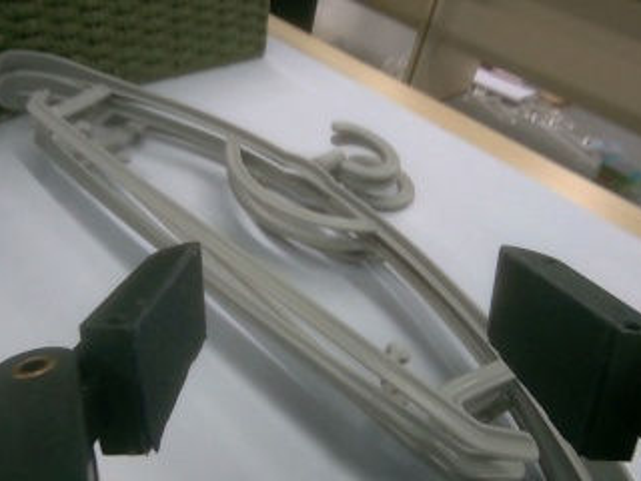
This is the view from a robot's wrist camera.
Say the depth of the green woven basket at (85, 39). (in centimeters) ~33.2 cm.
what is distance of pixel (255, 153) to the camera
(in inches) ~11.6 in.
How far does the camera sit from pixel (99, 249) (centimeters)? ~24.8 cm.
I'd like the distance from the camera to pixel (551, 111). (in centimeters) ~229.9 cm.
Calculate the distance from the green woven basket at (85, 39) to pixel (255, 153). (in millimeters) ~175 mm.
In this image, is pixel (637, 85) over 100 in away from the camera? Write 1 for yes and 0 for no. 0
